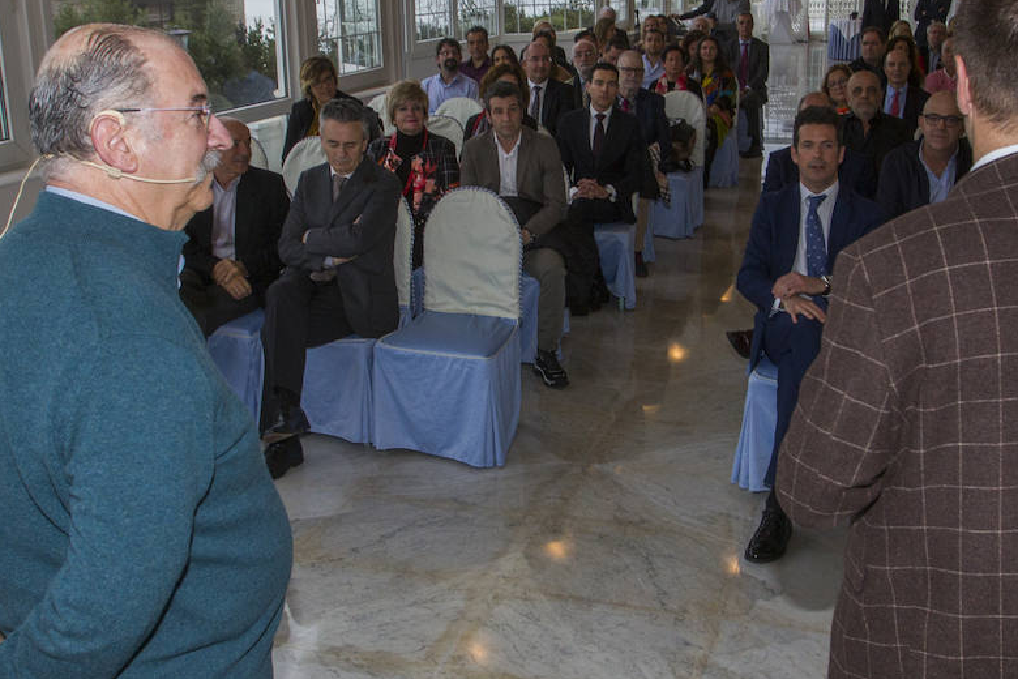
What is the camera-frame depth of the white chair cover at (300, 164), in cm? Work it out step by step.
Opposite edges: (321, 137), (283, 179)
True span parallel to the image plane ~ 29.6 cm
Span in the image = sqrt((321 - 283)**2 + (179 - 137)**2) = 57 px
Focal length ~ 1140 px
Distance from the camera = focal length * true span / span in the image = 1140 * 29.6 / 57 = 592.0 cm
